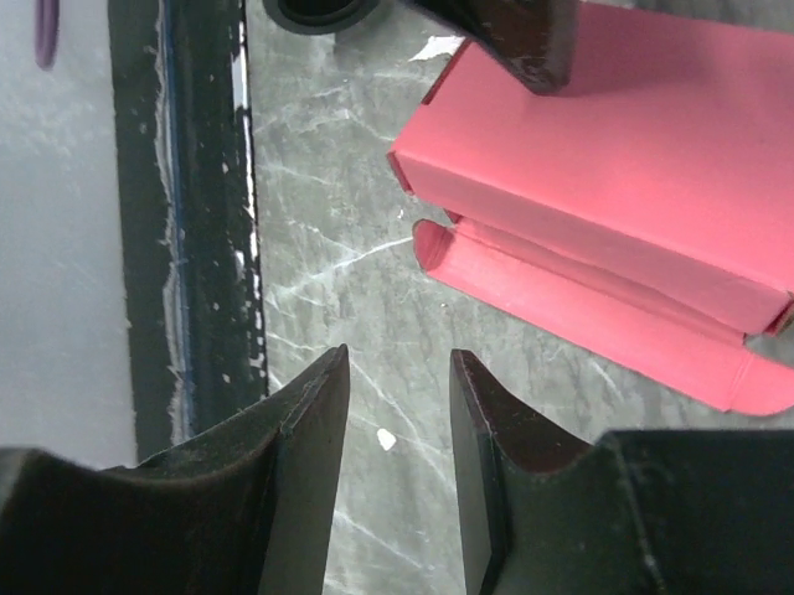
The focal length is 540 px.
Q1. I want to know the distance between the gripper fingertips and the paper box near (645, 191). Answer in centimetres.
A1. 8.4cm

